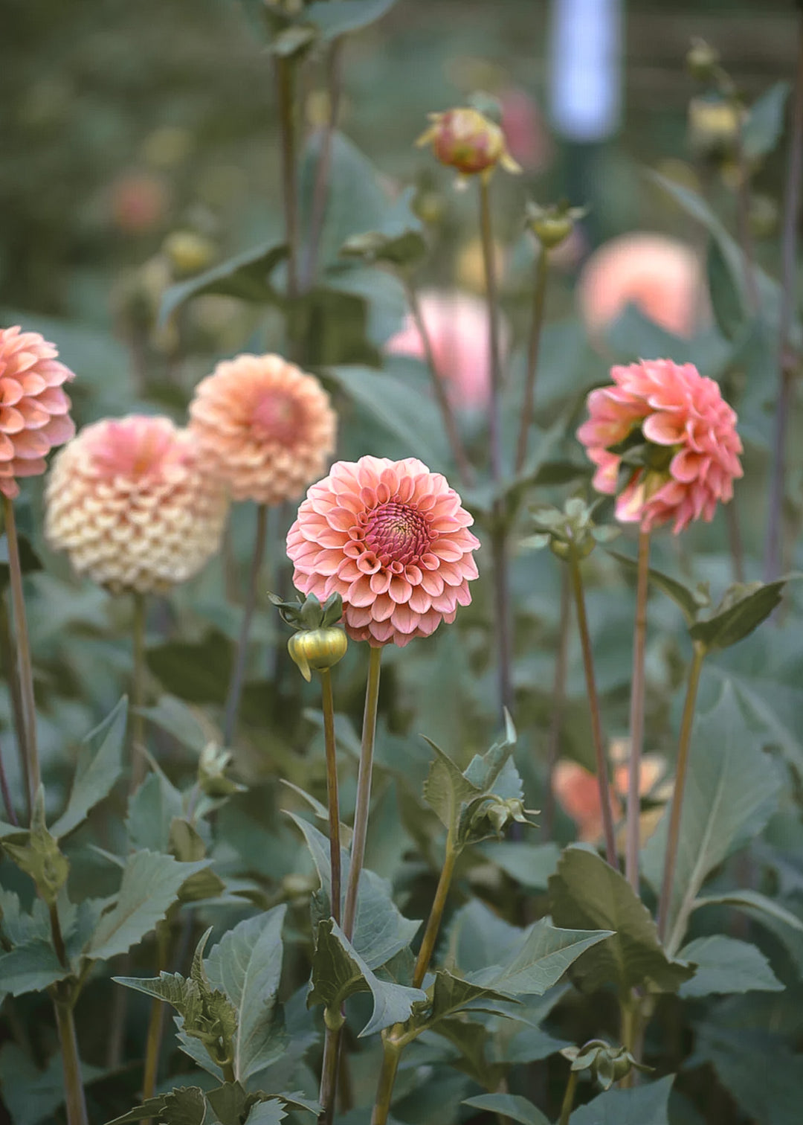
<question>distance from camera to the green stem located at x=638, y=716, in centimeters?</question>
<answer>about 94 centimeters</answer>
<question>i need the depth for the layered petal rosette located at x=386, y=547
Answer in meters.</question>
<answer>about 0.81 meters</answer>
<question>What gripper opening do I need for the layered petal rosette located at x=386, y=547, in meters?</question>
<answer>about 0.09 meters</answer>
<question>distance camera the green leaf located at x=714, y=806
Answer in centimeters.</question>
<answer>about 98 centimeters</answer>
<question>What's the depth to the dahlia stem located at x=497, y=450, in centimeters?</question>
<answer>about 117 centimeters</answer>
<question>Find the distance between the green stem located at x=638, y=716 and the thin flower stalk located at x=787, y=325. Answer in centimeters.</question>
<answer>about 37 centimeters</answer>
